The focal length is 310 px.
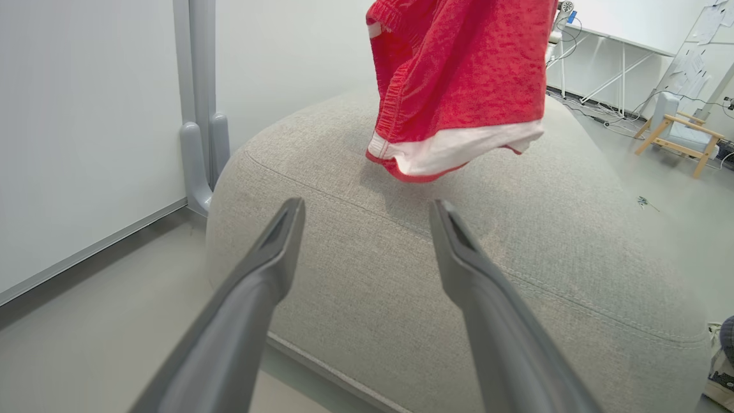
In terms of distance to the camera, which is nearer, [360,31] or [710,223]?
[360,31]

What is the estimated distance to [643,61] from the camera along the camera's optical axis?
106.67 inches

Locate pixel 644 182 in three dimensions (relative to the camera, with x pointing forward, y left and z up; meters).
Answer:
(1.646, -1.493, 0.129)

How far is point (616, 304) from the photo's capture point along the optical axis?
0.881 feet

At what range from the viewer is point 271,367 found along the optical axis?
47.4 centimetres

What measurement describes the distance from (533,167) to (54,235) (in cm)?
66.3

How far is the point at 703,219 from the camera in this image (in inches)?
55.87

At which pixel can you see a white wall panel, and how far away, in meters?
(45, 132), 0.357 meters

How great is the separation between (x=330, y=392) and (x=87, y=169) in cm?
48.2

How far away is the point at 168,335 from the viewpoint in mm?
472

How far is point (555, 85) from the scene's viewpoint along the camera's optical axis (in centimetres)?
312.6

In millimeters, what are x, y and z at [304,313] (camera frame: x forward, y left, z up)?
(346, 67, -118)

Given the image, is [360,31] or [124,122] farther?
[360,31]

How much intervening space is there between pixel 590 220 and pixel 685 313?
0.358 ft

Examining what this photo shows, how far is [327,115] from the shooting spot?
0.41 meters

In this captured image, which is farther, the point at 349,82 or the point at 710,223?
the point at 710,223

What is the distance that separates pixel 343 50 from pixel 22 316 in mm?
945

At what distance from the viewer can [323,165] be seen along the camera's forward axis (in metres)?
0.33
